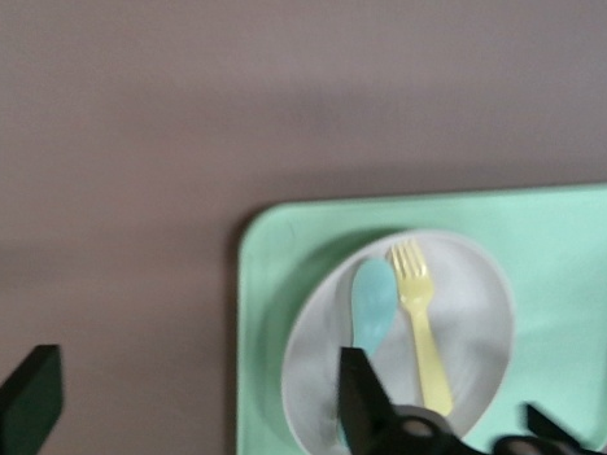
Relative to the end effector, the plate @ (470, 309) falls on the right.
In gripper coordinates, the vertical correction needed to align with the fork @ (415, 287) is 3.0 cm down.
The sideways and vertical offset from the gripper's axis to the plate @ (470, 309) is 20.5 cm right and 5.5 cm down.
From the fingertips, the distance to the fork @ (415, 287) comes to 26.9 cm.
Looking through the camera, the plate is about 40.8 cm away.
